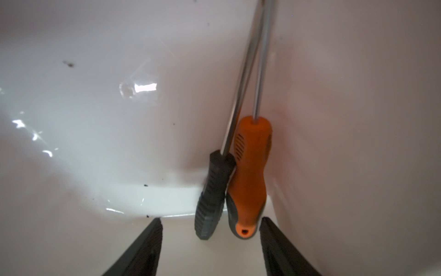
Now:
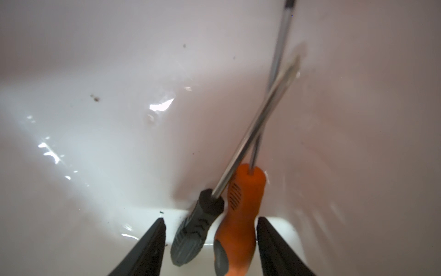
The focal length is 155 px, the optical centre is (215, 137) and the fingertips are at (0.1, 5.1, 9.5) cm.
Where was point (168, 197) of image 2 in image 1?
[158, 173]
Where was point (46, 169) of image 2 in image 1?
[22, 144]
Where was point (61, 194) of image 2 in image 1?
[42, 169]
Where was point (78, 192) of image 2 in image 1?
[59, 168]
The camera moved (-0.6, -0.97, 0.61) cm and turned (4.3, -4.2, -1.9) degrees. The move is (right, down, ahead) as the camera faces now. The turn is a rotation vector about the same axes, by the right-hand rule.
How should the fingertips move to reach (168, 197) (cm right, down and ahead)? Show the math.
Same point in image 1: (158, 173)
Lens distortion: small, but non-square pixels can throw off triangulation
Depth: about 10.9 cm
Right of the camera: about -3.3 cm
Down from the camera: about 3.9 cm
From the fingertips = (right, down, depth) - fingertips = (-3.3, 3.9, 10.9) - (0.1, 5.1, 9.5) = (-3.4, -1.2, 1.4) cm
Is that point where the fingertips would close? no
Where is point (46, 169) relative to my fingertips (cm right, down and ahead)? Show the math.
Same point in image 1: (22, 144)
Lens distortion: small, but non-square pixels can throw off triangulation
Depth: about 8.3 cm
Right of the camera = (x - centre x) * depth / focal length = (46 - 215) * 8.3 / 155 = -9.0 cm
Down from the camera = (y - centre y) * depth / focal length = (169 - 137) * 8.3 / 155 = 1.7 cm
From the fingertips = (right, down, depth) - fingertips = (-9.0, 1.7, 8.3) - (0.1, 5.1, 9.5) = (-9.1, -3.4, -1.2) cm
Is that point where the fingertips would close? no
